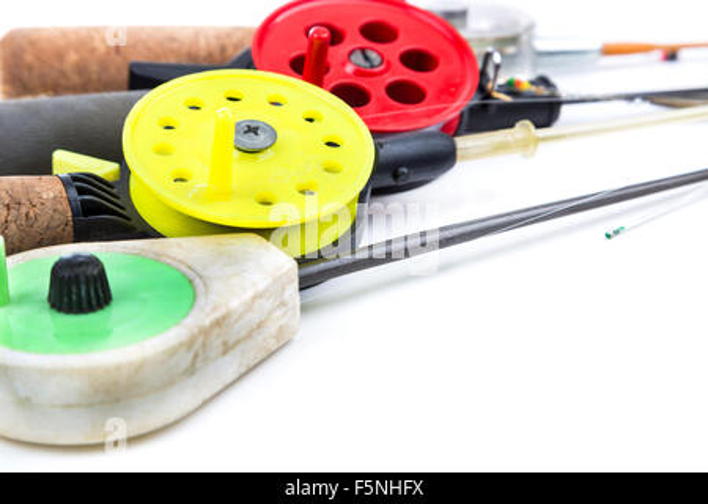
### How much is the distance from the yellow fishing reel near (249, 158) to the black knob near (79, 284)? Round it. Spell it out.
Three inches.

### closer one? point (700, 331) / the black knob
The black knob.

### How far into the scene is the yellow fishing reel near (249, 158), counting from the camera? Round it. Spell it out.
Thirteen inches.

